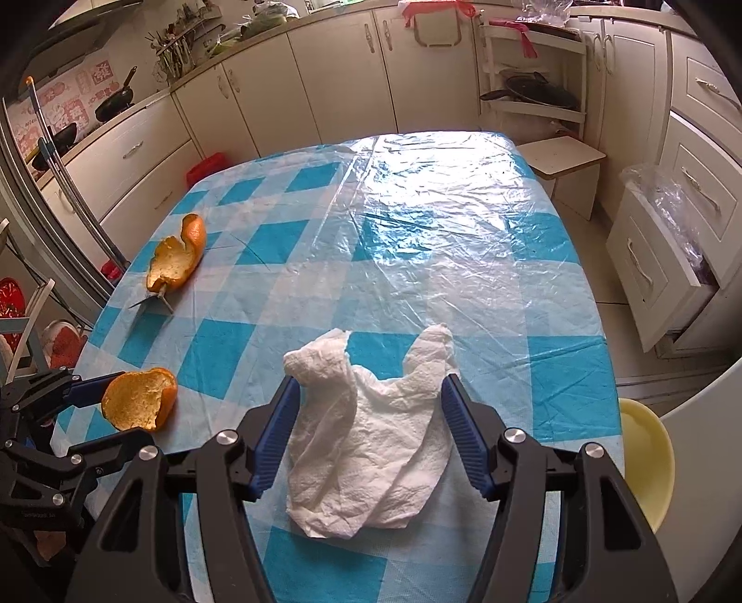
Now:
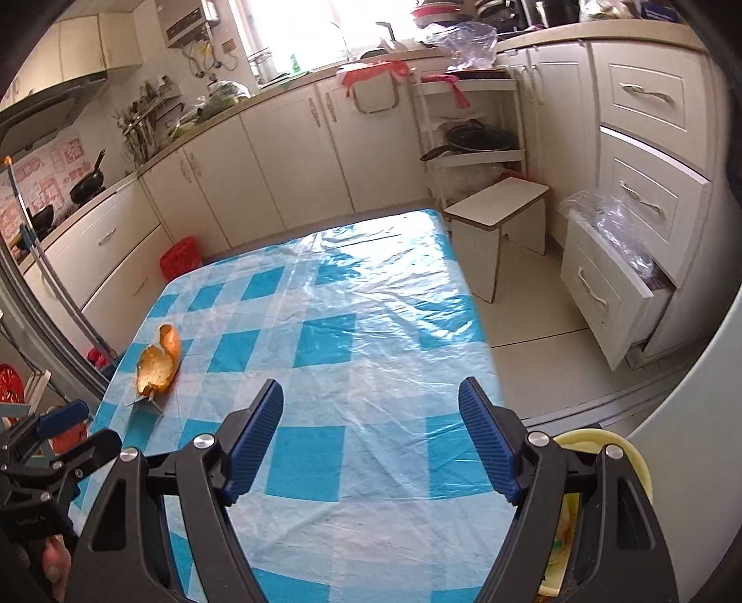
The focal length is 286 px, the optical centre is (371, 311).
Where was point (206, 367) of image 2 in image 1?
[234, 259]
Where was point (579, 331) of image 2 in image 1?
[615, 304]
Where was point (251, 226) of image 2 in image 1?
[287, 144]
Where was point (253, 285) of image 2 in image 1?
[301, 178]
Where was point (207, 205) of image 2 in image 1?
[243, 121]
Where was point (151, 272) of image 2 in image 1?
[177, 187]
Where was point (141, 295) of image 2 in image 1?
[164, 209]
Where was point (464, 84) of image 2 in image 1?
[533, 35]
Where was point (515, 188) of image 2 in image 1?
[571, 147]
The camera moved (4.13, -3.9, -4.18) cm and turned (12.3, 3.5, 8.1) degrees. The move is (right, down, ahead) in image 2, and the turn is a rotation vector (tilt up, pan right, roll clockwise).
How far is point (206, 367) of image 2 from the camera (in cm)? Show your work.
Same point in image 1: (234, 259)
Lens distortion: too large to triangulate
Depth ≈ 26.9 cm
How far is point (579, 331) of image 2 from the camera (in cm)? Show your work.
Same point in image 1: (615, 304)
Lens distortion: too large to triangulate
Depth ≈ 63.8 cm
